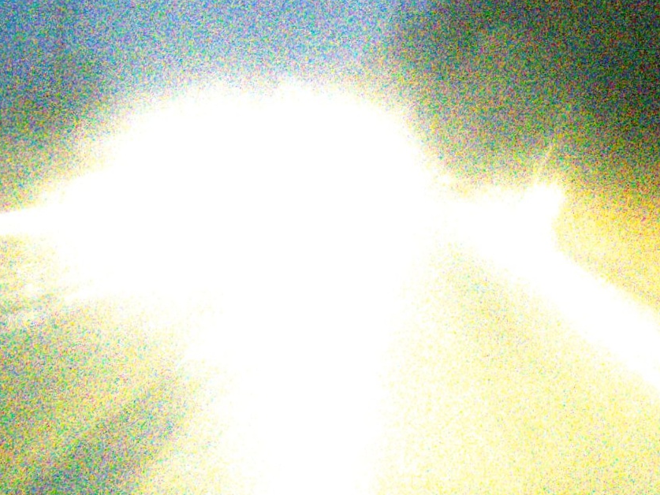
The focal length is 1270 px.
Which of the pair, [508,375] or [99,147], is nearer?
[508,375]

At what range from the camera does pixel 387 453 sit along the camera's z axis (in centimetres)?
683

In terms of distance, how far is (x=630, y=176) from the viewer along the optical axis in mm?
27991

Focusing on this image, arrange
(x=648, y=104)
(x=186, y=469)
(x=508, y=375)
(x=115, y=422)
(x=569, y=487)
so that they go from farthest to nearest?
1. (x=648, y=104)
2. (x=508, y=375)
3. (x=115, y=422)
4. (x=186, y=469)
5. (x=569, y=487)

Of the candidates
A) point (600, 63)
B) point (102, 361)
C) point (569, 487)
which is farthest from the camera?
point (600, 63)

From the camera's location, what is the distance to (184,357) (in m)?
10.4

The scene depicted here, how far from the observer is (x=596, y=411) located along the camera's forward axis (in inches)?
309

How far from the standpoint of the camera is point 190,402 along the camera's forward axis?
26.7 feet

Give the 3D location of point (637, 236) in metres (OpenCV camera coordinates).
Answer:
(4.95, -0.16, 20.23)

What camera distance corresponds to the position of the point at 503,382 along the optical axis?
9113mm

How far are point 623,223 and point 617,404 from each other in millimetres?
14604

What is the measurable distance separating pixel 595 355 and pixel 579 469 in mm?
4005

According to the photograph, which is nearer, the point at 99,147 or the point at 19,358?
the point at 19,358

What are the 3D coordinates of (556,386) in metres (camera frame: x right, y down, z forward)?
(1.57, 0.93, 8.82)

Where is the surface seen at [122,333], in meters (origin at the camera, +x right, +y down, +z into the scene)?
(-1.88, 0.74, 11.89)

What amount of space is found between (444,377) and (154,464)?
3185 mm

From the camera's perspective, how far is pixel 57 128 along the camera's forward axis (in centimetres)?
4374

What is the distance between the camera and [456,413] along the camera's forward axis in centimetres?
789

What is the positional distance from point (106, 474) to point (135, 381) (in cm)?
283

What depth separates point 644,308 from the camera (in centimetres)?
1251

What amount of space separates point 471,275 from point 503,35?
34226mm

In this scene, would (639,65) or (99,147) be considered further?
(639,65)

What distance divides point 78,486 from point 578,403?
11.6 feet
